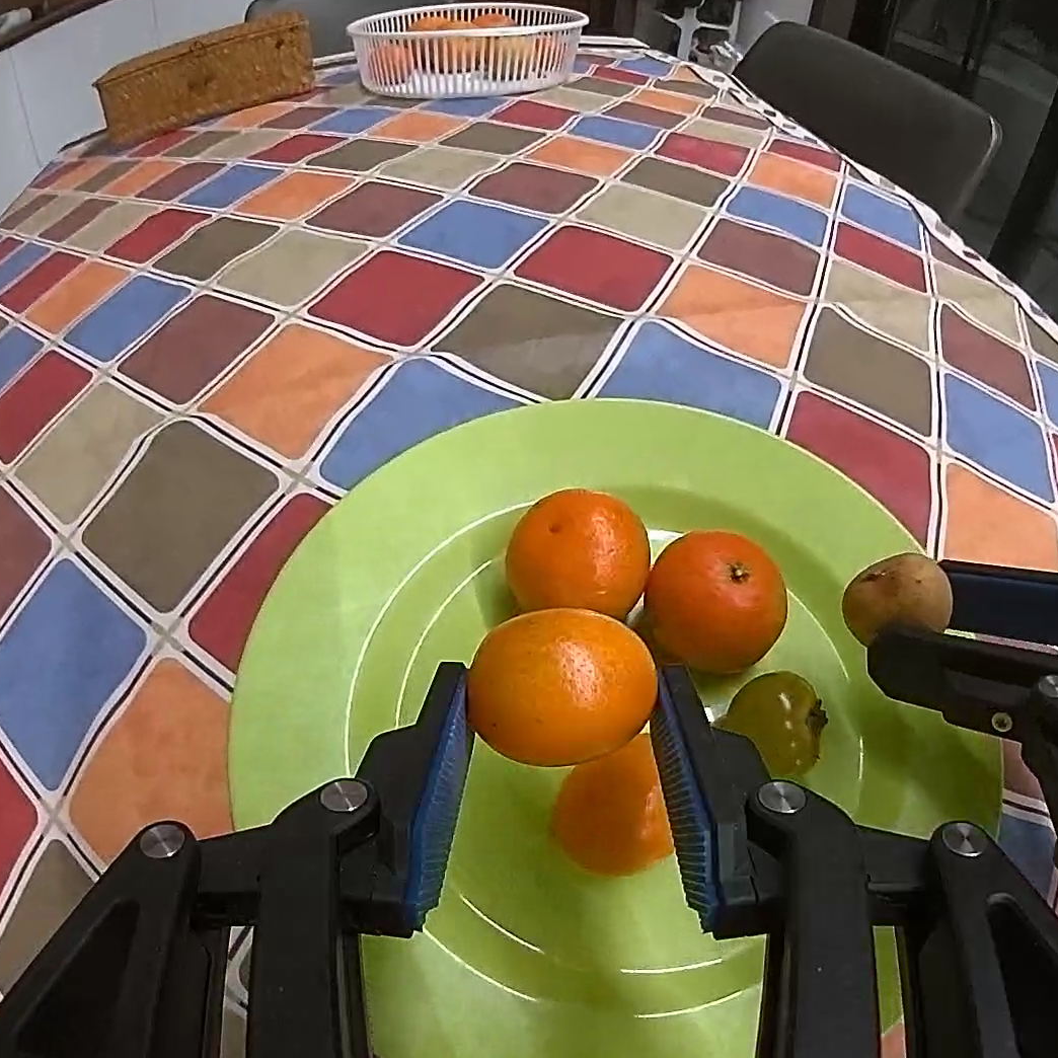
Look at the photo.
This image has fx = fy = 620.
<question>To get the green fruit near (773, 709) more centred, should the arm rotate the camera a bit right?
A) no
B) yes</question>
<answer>B</answer>
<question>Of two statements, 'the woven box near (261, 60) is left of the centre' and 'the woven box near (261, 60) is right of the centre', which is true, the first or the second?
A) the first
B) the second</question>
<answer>A</answer>
